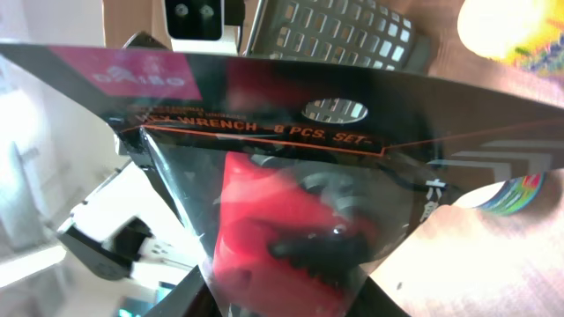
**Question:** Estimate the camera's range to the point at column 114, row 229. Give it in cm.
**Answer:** roughly 41.5 cm

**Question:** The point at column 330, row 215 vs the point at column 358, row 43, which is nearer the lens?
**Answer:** the point at column 330, row 215

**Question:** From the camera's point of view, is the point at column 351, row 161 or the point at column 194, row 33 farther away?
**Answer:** the point at column 194, row 33

